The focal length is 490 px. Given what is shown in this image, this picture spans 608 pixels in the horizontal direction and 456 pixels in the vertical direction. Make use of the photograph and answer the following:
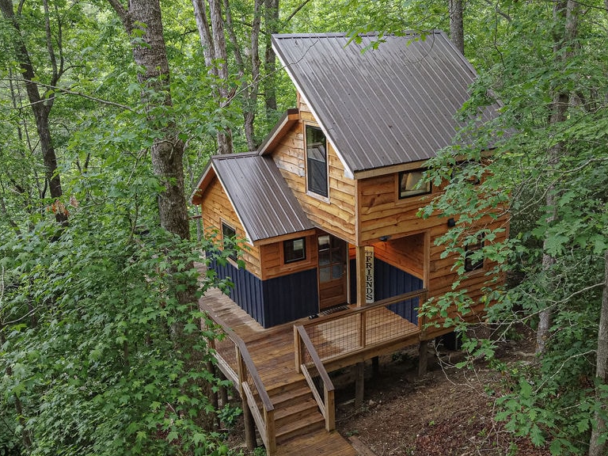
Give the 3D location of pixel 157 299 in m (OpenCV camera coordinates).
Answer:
(-1.63, 0.80, 5.53)

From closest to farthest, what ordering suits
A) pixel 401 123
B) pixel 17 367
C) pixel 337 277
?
pixel 17 367 → pixel 401 123 → pixel 337 277

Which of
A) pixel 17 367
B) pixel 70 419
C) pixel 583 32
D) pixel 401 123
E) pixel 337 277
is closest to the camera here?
pixel 17 367

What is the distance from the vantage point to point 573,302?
6.46 m

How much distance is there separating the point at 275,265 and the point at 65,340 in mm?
6306

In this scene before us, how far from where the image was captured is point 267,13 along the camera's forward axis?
1703 cm

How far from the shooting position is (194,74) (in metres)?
6.26

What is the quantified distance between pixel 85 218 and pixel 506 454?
22.0ft

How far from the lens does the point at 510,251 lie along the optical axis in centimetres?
511

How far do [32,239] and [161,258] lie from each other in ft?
4.63

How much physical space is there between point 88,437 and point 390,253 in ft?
25.0

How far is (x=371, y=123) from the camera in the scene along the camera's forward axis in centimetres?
985

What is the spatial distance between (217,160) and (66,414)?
7.18 metres

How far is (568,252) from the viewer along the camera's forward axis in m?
6.11

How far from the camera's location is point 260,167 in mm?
12274

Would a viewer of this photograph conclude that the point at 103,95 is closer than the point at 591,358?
No

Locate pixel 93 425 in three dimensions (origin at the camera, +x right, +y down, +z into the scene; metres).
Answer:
(-2.53, 2.38, 6.01)

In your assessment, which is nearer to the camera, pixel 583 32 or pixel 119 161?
pixel 119 161

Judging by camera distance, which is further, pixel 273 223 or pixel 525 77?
pixel 273 223

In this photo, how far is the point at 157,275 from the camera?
5.66 m

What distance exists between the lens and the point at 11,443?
34.2 ft

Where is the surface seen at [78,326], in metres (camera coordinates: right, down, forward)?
(-2.45, 1.08, 5.46)

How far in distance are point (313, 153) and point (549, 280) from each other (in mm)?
6193
